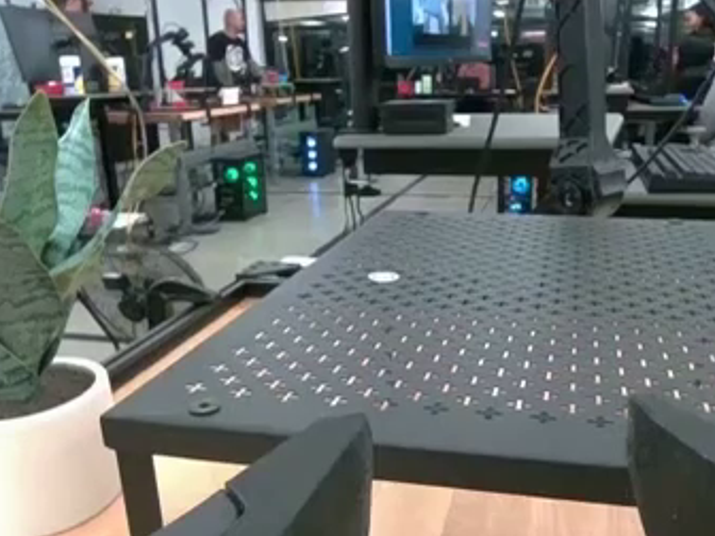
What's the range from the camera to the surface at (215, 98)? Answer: approx. 420.9 centimeters
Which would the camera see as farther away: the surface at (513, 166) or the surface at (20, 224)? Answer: the surface at (513, 166)
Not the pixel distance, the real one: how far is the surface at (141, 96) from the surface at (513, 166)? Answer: approx. 322.2 centimeters
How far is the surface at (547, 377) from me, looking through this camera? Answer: approx. 22.2 centimeters
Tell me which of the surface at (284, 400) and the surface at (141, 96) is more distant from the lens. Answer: the surface at (141, 96)
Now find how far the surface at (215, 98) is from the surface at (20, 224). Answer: approx. 399.4 centimeters
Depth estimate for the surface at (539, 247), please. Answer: approx. 38.6 centimeters
